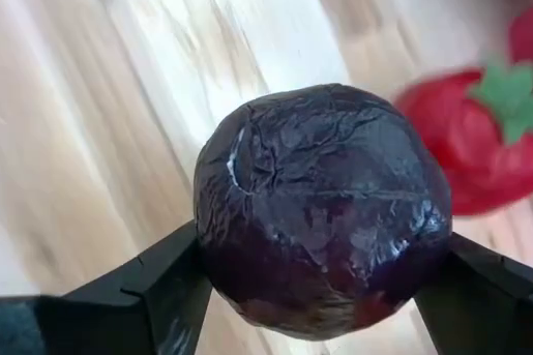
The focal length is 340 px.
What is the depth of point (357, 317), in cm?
6.7
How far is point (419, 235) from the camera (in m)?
0.067
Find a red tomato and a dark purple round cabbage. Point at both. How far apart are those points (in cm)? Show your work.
Red tomato: pixel (496, 158), depth ≈ 12.0 cm
Dark purple round cabbage: pixel (324, 207), depth ≈ 6.4 cm
Gap in the image plane ≈ 7.1 cm
Depth gap = 12.0 − 6.4 = 5.6 cm
Distance = √(gap in the image plane² + depth gap²) = √(7.1² + 5.6²) = 9.0 cm
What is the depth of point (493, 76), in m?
0.130
